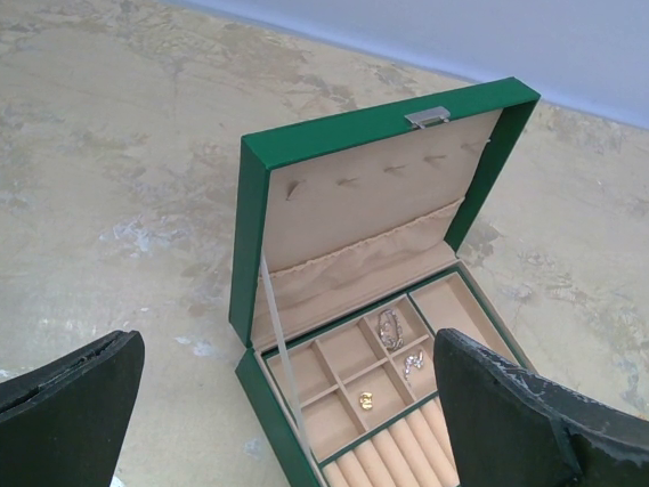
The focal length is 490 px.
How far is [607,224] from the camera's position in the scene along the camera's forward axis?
667 millimetres

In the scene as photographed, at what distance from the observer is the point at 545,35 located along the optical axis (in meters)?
0.709

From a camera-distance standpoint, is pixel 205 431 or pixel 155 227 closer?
pixel 205 431

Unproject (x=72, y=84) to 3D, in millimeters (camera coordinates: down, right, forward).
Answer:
(-165, -263, 506)

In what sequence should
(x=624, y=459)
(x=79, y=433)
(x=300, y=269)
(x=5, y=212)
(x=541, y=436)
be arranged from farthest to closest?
(x=5, y=212)
(x=300, y=269)
(x=79, y=433)
(x=541, y=436)
(x=624, y=459)

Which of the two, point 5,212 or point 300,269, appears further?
point 5,212

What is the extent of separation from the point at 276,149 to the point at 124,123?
0.313m

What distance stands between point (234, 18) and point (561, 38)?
46.2 centimetres

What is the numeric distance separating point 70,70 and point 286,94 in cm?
24.0

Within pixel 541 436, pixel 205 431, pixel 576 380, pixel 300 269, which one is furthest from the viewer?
pixel 576 380

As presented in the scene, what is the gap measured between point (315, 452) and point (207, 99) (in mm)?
394

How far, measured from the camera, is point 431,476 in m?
0.361

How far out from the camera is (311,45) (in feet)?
2.177

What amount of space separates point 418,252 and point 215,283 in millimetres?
187

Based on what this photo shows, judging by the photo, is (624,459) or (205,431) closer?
(624,459)

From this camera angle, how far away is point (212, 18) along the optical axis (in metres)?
0.628

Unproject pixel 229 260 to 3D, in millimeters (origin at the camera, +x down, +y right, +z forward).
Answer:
(16, -90, 460)

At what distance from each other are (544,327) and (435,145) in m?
0.295

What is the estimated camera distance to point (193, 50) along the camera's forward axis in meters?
0.587

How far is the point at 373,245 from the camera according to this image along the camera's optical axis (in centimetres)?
39.4

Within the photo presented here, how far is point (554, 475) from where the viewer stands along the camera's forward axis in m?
0.077

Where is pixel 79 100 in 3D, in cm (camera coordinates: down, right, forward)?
(-14.6, -25.2, 49.8)

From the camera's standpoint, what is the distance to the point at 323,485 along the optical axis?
0.327 m
